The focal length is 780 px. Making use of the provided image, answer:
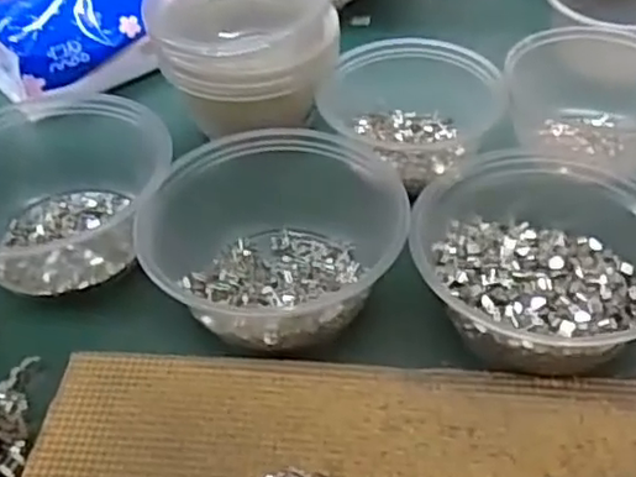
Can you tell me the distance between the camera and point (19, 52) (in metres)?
0.527

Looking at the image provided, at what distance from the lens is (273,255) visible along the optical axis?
1.501 feet

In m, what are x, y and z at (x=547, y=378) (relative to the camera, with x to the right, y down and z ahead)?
(0.112, 0.068, 0.377)

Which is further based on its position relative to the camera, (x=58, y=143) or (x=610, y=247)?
(x=58, y=143)

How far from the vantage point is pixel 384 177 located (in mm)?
404

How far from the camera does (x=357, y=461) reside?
1.160 ft

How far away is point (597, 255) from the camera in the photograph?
41.6cm

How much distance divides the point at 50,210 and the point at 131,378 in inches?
5.81

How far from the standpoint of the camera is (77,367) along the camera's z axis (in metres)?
0.394

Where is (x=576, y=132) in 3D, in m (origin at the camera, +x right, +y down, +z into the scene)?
(0.174, -0.071, 0.520)

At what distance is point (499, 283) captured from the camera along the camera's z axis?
383 millimetres

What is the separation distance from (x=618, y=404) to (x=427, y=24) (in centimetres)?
43.0

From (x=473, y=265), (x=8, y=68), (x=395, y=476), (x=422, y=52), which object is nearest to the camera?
(x=395, y=476)

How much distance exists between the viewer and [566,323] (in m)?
0.366

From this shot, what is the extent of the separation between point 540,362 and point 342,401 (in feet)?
0.312

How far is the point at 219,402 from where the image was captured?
379 millimetres

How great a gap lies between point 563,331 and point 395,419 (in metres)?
0.089

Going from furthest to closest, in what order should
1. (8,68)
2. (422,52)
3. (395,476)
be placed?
(8,68), (422,52), (395,476)

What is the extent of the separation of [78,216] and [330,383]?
200mm

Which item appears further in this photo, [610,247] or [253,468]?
[610,247]

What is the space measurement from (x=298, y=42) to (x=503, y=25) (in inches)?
11.53

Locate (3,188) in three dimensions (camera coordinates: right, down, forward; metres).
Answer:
(-0.212, -0.034, 0.534)

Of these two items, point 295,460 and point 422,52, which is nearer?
point 295,460
